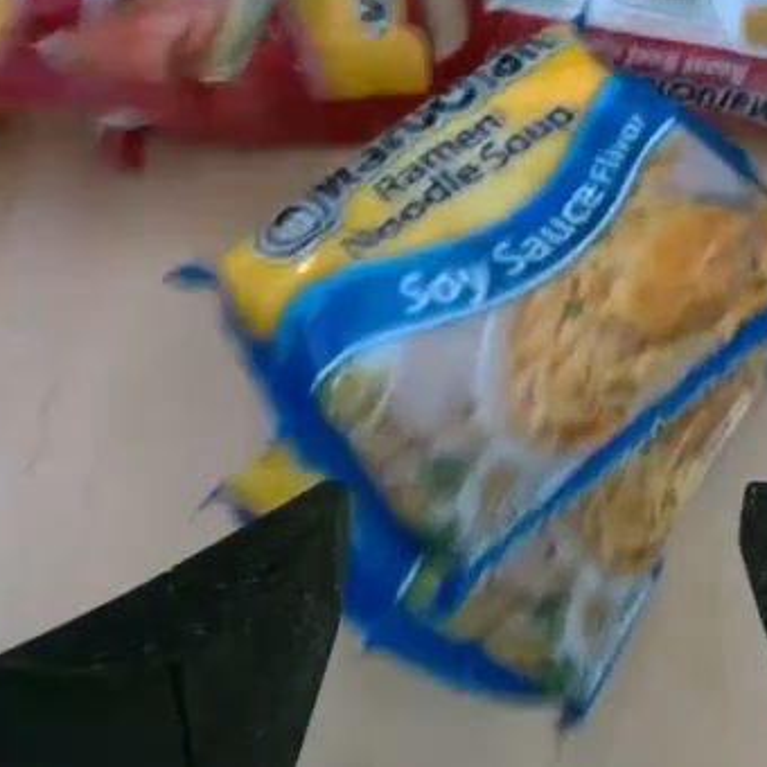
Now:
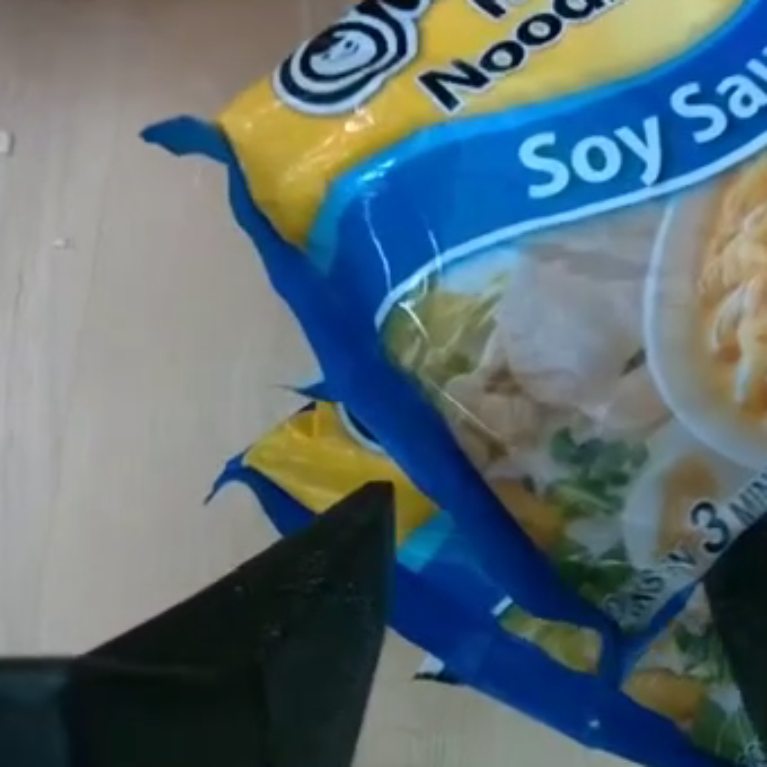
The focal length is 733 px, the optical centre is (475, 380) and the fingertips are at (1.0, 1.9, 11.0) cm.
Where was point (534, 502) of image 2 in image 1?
[402, 500]
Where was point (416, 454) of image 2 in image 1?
[335, 471]
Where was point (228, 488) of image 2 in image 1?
[210, 509]
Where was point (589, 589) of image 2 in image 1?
[432, 553]
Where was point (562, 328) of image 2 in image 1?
[424, 391]
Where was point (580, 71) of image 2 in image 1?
[438, 233]
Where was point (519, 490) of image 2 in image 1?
[394, 493]
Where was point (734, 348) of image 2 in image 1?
[531, 399]
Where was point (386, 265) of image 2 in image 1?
[317, 354]
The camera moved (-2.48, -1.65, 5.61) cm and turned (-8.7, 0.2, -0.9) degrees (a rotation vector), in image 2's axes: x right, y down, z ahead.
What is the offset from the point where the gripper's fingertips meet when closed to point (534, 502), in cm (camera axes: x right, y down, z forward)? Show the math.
Match in image 1: (402, 500)
Lens distortion: small
Without the rotation = (402, 500) rotated by (8.7, -0.2, 0.9) degrees = (399, 387)
Disparity in x = 399 - 534 = -135 px
Pixels from centre = 399 - 475 = -76 px
Depth = (focal length × move right - pixels from centre × move ahead) / disparity = (733 × (-2.48) - (-76) × 5.61) / (-135) = (-1817.84 - (-426.36)) / (-135) = -1391.48 / (-135) = 10.3 cm
Right of the camera = (x - centre x) × depth / focal length = (534 - 475) × 10.3 / 733 = 0.8 cm
Down from the camera = (y - centre y) × depth / focal length = (502 - 380) × 10.3 / 733 = 1.7 cm
From the fingertips = (right, down, depth) - fingertips = (0.8, 1.7, 10.3) - (1.0, 1.9, 11.0) = (-0.2, -0.2, -0.7) cm
Would closing now pinch that exact spot? yes
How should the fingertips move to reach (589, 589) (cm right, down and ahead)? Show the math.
Match in image 1: (432, 553)
Lens distortion: small
Without the rotation = (432, 553) rotated by (8.7, -0.2, 0.9) degrees = (429, 438)
Disparity in x = 429 - 589 = -160 px
Pixels from centre = 429 - 475 = -46 px
Depth = (focal length × move right - pixels from centre × move ahead) / disparity = (733 × (-2.48) - (-46) × 5.61) / (-160) = (-1817.84 - (-258.06)) / (-160) = -1559.78 / (-160) = 9.7 cm
Right of the camera = (x - centre x) × depth / focal length = (589 - 475) × 9.7 / 733 = 1.5 cm
Down from the camera = (y - centre y) × depth / focal length = (589 - 380) × 9.7 / 733 = 2.8 cm
From the fingertips = (right, down, depth) - fingertips = (1.5, 2.8, 9.7) - (1.0, 1.9, 11.0) = (0.5, 0.9, -1.3) cm
Would closing now pinch that exact spot? yes
